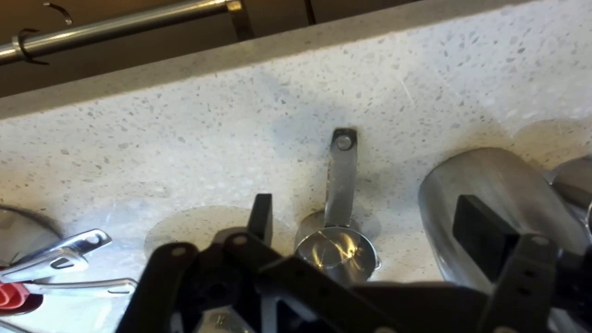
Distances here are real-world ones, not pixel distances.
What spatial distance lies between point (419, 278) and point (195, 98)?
27.7 cm

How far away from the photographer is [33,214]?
0.254 metres

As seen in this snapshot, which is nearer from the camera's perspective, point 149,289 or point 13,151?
point 149,289

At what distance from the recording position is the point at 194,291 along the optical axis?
106mm

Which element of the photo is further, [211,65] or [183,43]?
[183,43]

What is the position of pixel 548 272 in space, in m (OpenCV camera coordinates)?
(0.067, 0.028, 0.091)

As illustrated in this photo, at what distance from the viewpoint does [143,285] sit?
0.091 metres

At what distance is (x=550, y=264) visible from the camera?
0.098 metres

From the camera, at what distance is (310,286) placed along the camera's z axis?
85 mm

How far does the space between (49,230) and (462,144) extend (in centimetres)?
30.8

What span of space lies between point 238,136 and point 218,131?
0.013m

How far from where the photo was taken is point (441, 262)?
0.220m

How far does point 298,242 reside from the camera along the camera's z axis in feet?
0.854

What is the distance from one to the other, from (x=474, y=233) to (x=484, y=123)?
0.343 ft

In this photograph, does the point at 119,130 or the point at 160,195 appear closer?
the point at 119,130

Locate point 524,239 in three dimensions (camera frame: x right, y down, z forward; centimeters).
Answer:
(7.7, 2.4, 11.5)

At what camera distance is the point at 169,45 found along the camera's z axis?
0.249 metres
